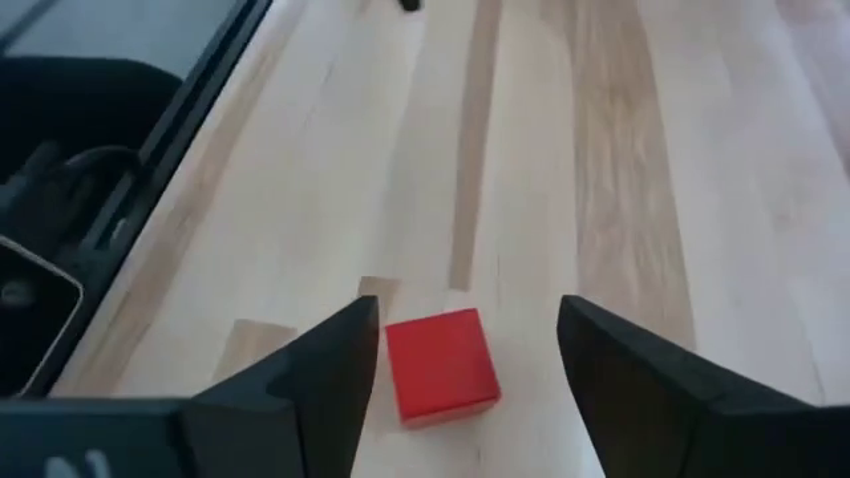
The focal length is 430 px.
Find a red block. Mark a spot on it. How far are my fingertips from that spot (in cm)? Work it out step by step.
Where the fingertips would meet: at (473, 315), depth ≈ 10.9 cm
Red block: at (444, 373), depth ≈ 12.9 cm
Forward = object depth - fingertip depth = 12.9 - 10.9 = 2.0 cm
Right of the fingertips ≈ -0.7 cm
Down from the fingertips ≈ 2.1 cm
Straight-line distance = √(forward² + right² + down²) = √(2.0² + (-0.7)² + 2.1²) = 3.0 cm
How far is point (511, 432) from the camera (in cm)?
14.7
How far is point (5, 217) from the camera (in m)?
0.134
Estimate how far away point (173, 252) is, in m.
0.178
